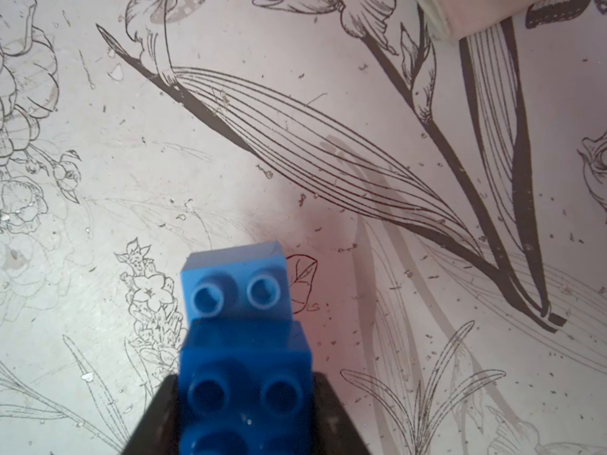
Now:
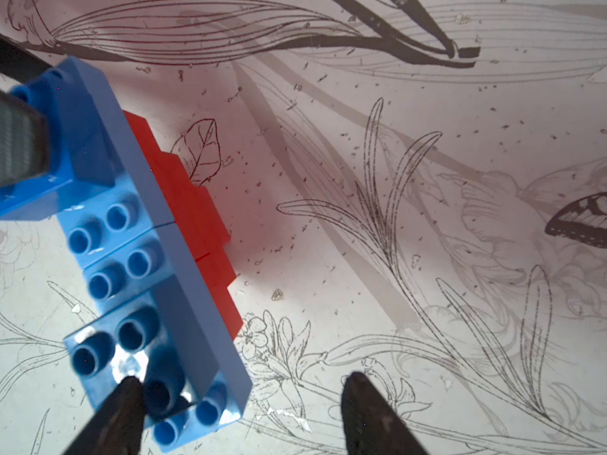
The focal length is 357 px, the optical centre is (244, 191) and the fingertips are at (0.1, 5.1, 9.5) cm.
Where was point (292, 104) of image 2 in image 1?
[396, 286]
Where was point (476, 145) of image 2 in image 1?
[526, 396]
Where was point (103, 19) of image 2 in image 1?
[241, 91]
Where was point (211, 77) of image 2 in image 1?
[331, 219]
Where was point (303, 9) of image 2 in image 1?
[445, 204]
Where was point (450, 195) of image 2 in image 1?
[488, 426]
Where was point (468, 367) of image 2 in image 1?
out of view
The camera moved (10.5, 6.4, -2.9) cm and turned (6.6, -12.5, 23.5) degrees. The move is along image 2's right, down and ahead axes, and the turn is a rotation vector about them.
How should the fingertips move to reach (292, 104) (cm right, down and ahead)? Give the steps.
Match in image 1: (396, 286)
Lens distortion: small
Without the rotation = (396, 286) rotated by (-6.6, 12.5, -23.5) degrees = (545, 248)
Disparity in x = 545 - 292 = 253 px
Pixels from centre = 545 - 244 = 301 px
Depth = (focal length · move right - pixels from centre · move ahead) / disparity = (357 · 10.5 - 301 · (-2.9)) / 253 = (3748.5 - (-872.9)) / 253 = 4621.4 / 253 = 18.3 cm
Right of the camera ≈ 2.5 cm
Down from the camera ≈ -4.1 cm
From the fingertips = (right, down, depth) - fingertips = (2.5, -4.1, 18.3) - (0.1, 5.1, 9.5) = (2.4, -9.2, 8.8) cm
Between the fingers? no
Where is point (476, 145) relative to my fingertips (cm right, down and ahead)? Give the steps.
Match in image 1: (526, 396)
Lens distortion: small
Without the rotation = (526, 396) rotated by (-6.6, 12.5, -23.5) degrees = (808, 322)
Disparity in x = 808 - 476 = 332 px
Pixels from centre = 808 - 244 = 564 px
Depth = (focal length · move right - pixels from centre · move ahead) / disparity = (357 · 10.5 - 564 · (-2.9)) / 332 = (3748.5 - (-1635.6)) / 332 = 5384.1 / 332 = 16.2 cm
Right of the camera = (x - centre x) · depth / focal length = (476 - 244) · 16.2 / 357 = 10.5 cm
Down from the camera = (y - centre y) · depth / focal length = (145 - 191) · 16.2 / 357 = -2.1 cm
From the fingertips = (right, down, depth) - fingertips = (10.5, -2.1, 16.2) - (0.1, 5.1, 9.5) = (10.4, -7.2, 6.7) cm
Between the fingers? no
